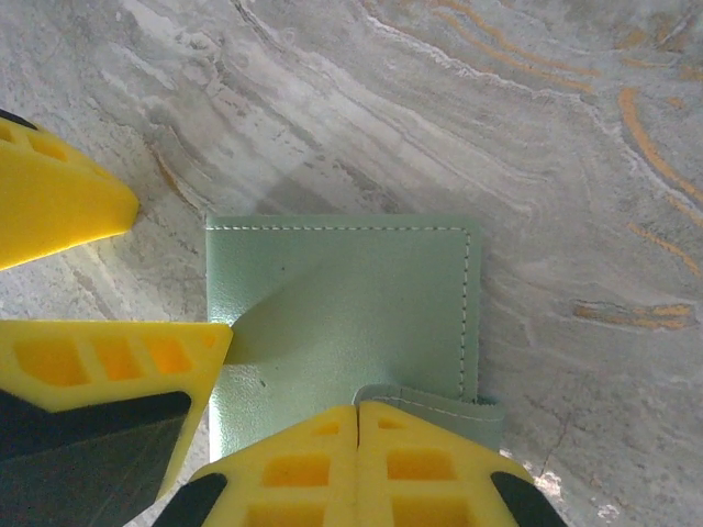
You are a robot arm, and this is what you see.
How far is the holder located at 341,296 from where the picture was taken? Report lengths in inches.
The camera depth at the holder located at 341,296 is 4.2 in.
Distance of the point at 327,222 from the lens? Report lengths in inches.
The camera depth at the point at 327,222 is 4.2 in.
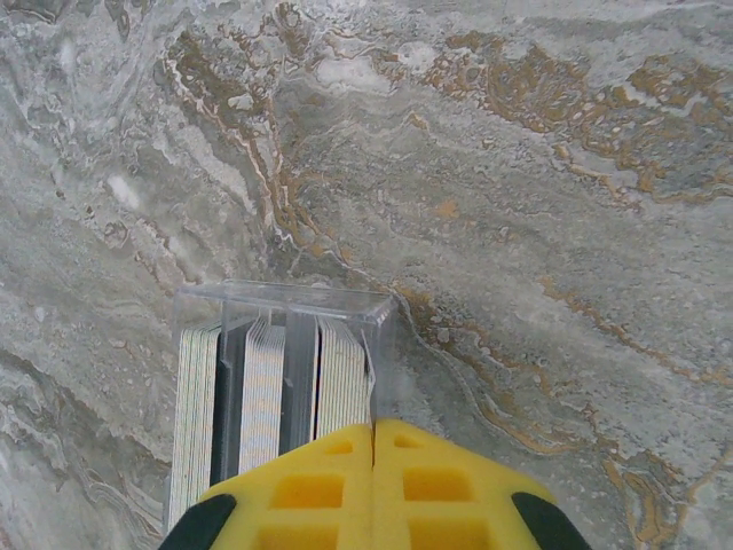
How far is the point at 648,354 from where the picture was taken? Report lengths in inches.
The camera depth at the point at 648,354 is 5.8 in.
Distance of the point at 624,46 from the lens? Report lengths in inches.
The camera depth at the point at 624,46 is 5.9 in.
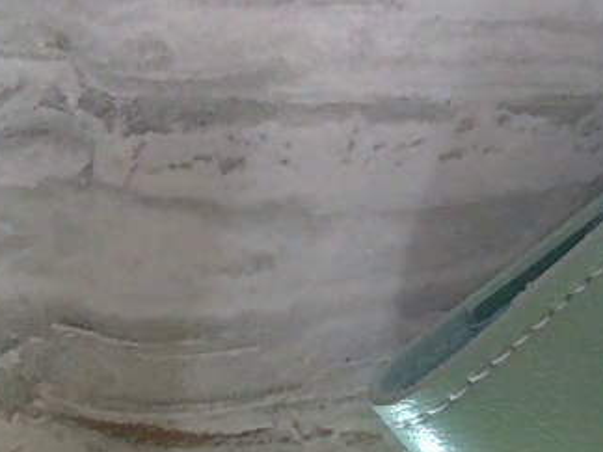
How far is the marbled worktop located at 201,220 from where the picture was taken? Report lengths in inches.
The camera depth at the marbled worktop located at 201,220 is 3.5 in.
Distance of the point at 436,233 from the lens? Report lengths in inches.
The camera depth at the point at 436,233 is 3.7 in.
